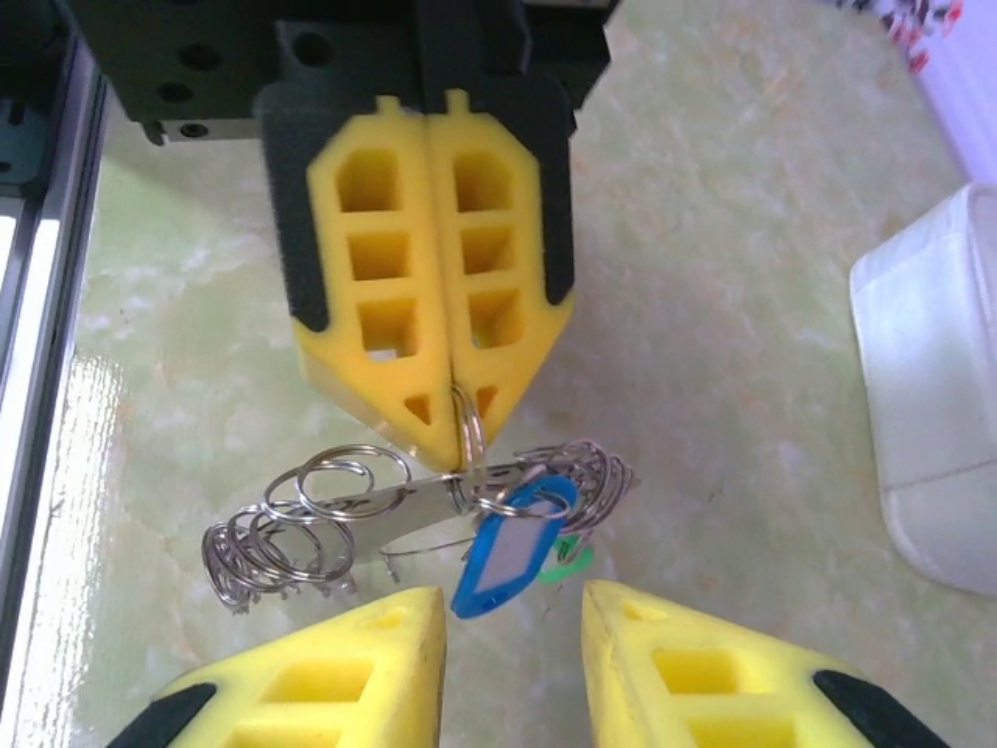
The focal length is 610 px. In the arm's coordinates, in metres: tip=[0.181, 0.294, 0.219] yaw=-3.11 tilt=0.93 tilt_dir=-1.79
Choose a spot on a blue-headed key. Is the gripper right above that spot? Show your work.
Blue-headed key: pixel (513, 549)
Where the gripper would land: (468, 625)
Error right in the picture ~ 0.006 m
Error up in the picture ~ 0.014 m
Picture right, in the arm's axes = (cos(yaw), sin(yaw)) = (cos(-3.11), sin(-3.11)) = (-1.000, -0.032)
Picture up, in the arm's axes = (-sin(yaw), cos(yaw)) = (0.032, -1.000)
Move = error right * picture right + error up * picture up = 0.006 * (-1.000, -0.032) + 0.014 * (0.032, -1.000) = (-0.006, -0.014) m
New position = tip + move = (0.181, 0.294) + (-0.006, -0.014) = (0.175, 0.280) m
Length of the move = sqrt((-0.006)**2 + (-0.014)**2) = 0.015 m
Lined up (within 0.02 m)? 0.015 < 0.02, so yes
